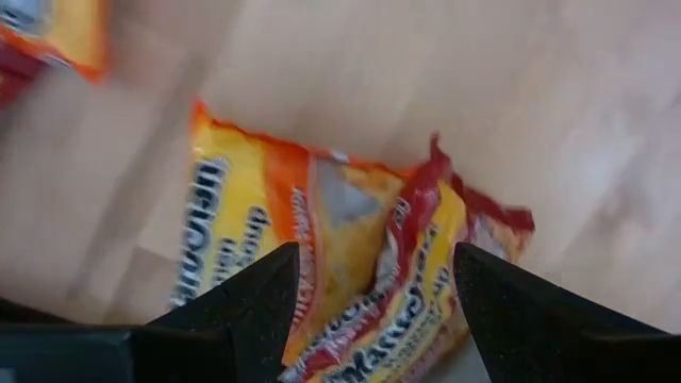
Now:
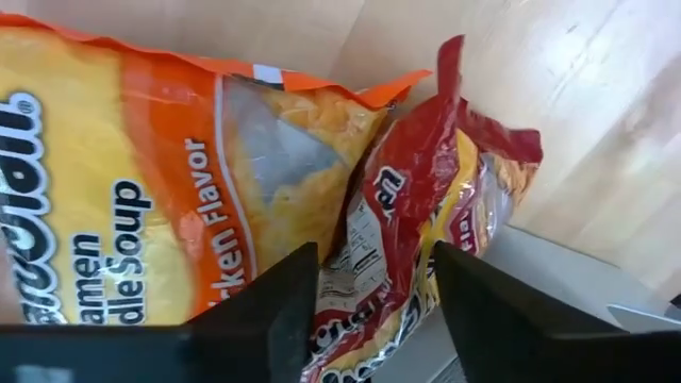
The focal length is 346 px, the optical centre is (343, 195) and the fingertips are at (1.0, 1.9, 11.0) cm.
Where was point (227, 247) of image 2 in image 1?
[306, 258]
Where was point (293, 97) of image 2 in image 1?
[354, 170]
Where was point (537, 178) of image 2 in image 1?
[535, 245]
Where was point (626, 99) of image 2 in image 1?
[599, 193]
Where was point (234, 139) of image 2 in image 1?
[318, 190]
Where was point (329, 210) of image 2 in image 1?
[373, 246]
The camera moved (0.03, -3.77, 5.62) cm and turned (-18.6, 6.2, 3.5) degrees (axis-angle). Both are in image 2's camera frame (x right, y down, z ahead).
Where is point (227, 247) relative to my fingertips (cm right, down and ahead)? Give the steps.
Same point in image 1: (306, 258)
Lens distortion: small
Corrected for the turn = (306, 258) rotated by (18.6, -6.2, -3.5) degrees = (268, 148)
Shift in y = 148 - 247 = -99 px
Pixels from centre = 148 - 195 = -47 px
Depth = (focal length * move down - pixels from centre * move ahead) / shift = (346 * (-3.77) - (-47) * 5.62) / (-99) = (-1304.42 - (-264.14)) / (-99) = -1040.28 / (-99) = 10.5 cm
Right of the camera = (x - centre x) * depth / focal length = (227 - 343) * 10.5 / 346 = -3.5 cm
Down from the camera = (y - centre y) * depth / focal length = (247 - 195) * 10.5 / 346 = 1.6 cm
Offset = (right, down, depth) - fingertips = (-3.5, 1.6, 10.5) - (1.0, 1.9, 11.0) = (-4.5, -0.3, -0.5) cm
Between the fingers? maybe
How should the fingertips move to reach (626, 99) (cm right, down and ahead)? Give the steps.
Same point in image 1: (599, 193)
Lens distortion: small
Corrected for the turn = (599, 193) rotated by (18.6, -6.2, -3.5) degrees = (554, 66)
Shift in x = 554 - 626 = -72 px
Pixels from centre = 554 - 343 = 211 px
Depth = (focal length * move right - pixels from centre * move ahead) / shift = (346 * 0.03 - 211 * 5.62) / (-72) = (10.38 - 1185.82) / (-72) = -1175.44 / (-72) = 16.3 cm
Right of the camera: about 13.5 cm
Down from the camera: about -4.6 cm
Offset = (right, down, depth) - fingertips = (13.5, -4.6, 16.3) - (1.0, 1.9, 11.0) = (12.5, -6.5, 5.3) cm
Between the fingers? no
